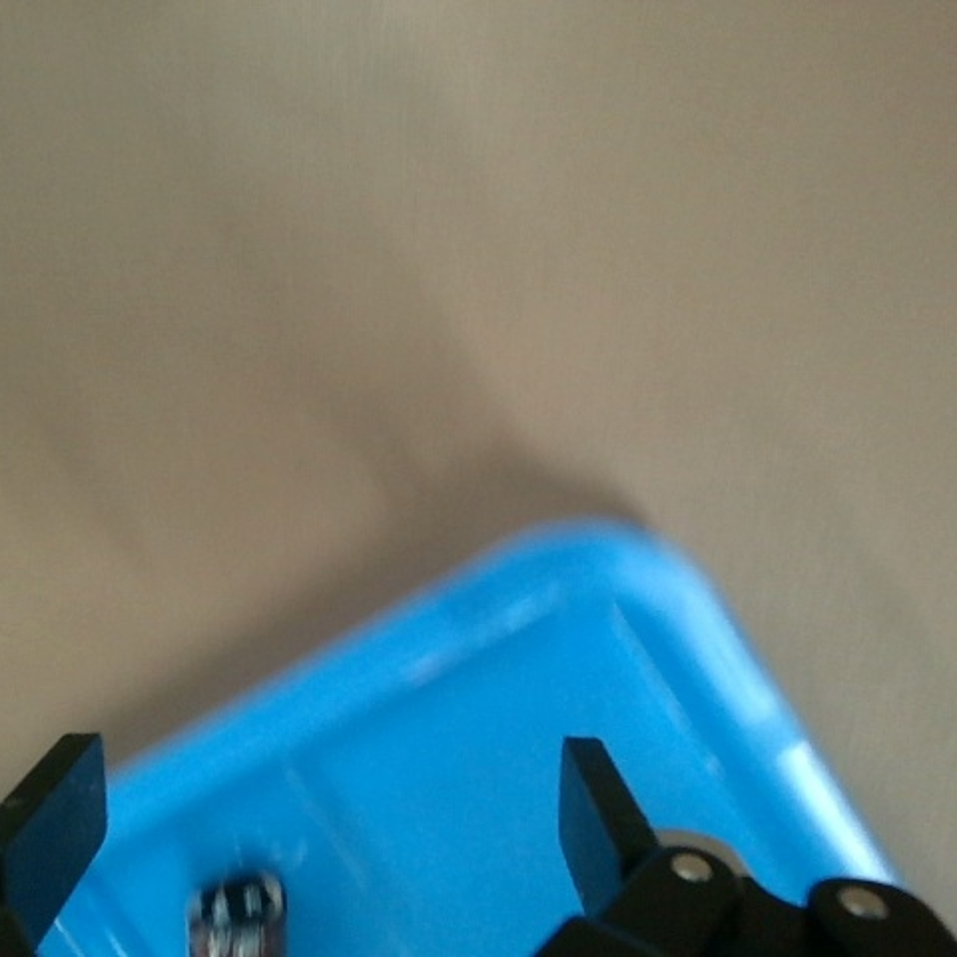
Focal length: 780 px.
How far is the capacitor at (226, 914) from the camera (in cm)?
24.6
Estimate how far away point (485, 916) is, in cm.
22.8
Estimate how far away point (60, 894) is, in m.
0.131
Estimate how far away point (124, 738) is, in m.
0.248
